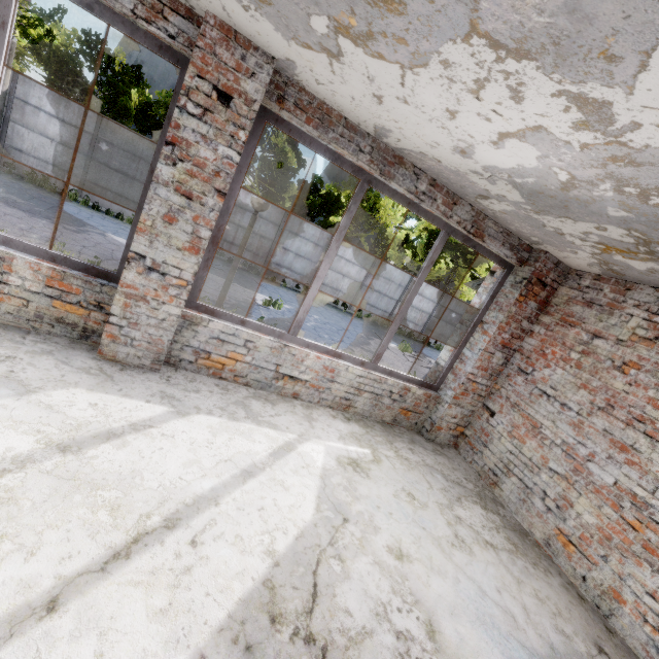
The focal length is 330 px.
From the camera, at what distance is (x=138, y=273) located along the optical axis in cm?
314

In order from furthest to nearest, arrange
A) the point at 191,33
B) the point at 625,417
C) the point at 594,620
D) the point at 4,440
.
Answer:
1. the point at 625,417
2. the point at 594,620
3. the point at 191,33
4. the point at 4,440

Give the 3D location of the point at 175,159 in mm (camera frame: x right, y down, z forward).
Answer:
(-1347, -1491, 2883)

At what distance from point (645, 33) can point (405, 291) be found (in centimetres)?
2029

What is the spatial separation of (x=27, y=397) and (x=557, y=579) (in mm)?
5231

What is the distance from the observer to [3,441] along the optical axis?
6.98ft

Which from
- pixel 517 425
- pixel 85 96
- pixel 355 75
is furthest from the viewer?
pixel 85 96

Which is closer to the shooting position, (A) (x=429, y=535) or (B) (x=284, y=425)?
(A) (x=429, y=535)

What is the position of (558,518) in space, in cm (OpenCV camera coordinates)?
(266, 219, 382)

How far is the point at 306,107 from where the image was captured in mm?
3188

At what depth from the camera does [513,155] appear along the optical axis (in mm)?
2484

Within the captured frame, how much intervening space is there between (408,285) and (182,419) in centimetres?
1936

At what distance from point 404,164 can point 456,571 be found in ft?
13.3

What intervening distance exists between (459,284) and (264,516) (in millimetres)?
30266

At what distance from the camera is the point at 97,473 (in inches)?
87.4

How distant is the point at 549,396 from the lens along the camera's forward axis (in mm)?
4340

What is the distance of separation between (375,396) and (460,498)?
1.63 m

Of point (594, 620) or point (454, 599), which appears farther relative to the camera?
point (594, 620)

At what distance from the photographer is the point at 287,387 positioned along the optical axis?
4.31 meters

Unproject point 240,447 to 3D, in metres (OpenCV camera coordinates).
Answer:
(-0.83, 1.10, 3.08)

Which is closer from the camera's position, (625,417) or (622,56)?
(622,56)

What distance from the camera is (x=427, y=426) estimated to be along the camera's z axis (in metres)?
5.19

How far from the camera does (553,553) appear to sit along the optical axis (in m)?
3.76
